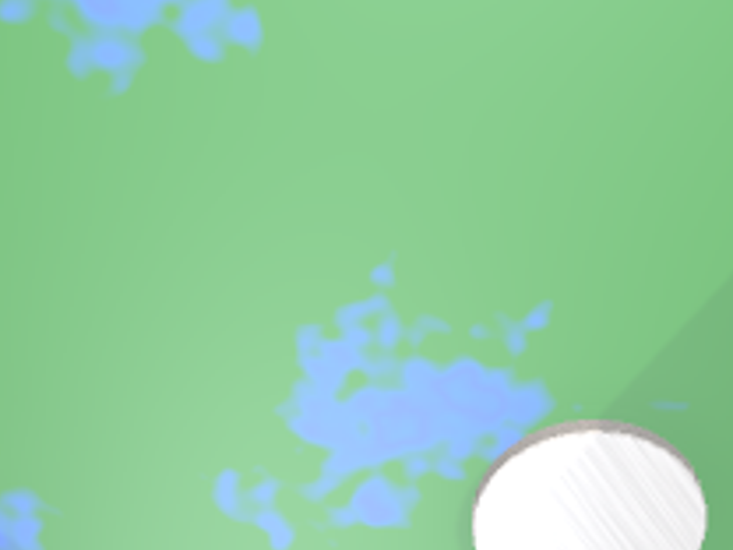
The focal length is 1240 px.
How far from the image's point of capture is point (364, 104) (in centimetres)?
9.3

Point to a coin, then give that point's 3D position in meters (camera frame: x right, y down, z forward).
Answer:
(590, 516), at (0.020, 0.021, 0.109)

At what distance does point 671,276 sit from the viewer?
0.099 meters

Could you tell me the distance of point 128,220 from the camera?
0.326 ft

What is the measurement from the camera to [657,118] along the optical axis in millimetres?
93
